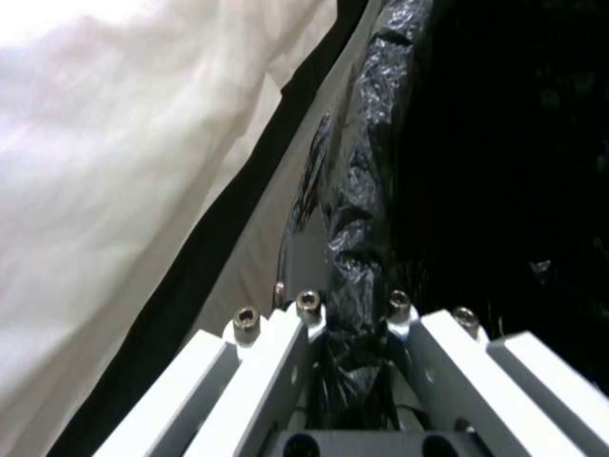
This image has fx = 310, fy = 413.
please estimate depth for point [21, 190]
Estimated at 7.3 inches.

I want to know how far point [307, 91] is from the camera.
26.2 inches from the camera.

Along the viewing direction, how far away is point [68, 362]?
The depth is 8.7 inches.

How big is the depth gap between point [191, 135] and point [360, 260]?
I'd say 8.3 inches.

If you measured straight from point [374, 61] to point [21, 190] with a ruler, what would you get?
About 8.4 inches.

